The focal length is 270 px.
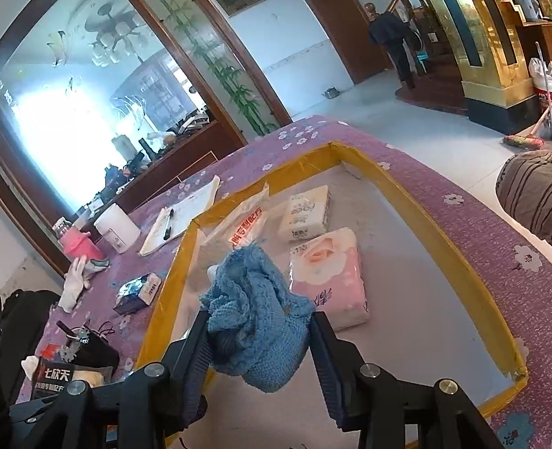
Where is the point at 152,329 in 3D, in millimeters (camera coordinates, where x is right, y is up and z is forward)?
(-110, -92, 211)

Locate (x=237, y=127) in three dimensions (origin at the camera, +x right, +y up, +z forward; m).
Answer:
(-0.194, 0.514, 1.355)

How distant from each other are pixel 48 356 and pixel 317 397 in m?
0.524

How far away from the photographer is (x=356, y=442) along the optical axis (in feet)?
0.328

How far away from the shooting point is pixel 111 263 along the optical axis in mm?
603

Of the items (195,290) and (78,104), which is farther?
(78,104)

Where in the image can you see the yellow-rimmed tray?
(480, 283)

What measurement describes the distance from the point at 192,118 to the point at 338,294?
1.267m

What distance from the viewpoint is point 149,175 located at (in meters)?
1.216

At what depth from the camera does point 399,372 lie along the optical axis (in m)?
0.119

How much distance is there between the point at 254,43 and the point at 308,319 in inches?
185.73

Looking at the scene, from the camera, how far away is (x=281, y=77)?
4.014 meters

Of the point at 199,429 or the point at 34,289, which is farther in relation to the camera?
the point at 34,289

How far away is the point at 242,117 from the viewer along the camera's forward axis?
1.335 meters

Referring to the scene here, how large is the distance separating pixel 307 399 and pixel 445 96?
2744 mm

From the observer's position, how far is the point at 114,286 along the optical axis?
1.508ft

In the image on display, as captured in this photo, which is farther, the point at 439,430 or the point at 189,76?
the point at 189,76

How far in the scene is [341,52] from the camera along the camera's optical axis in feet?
12.934
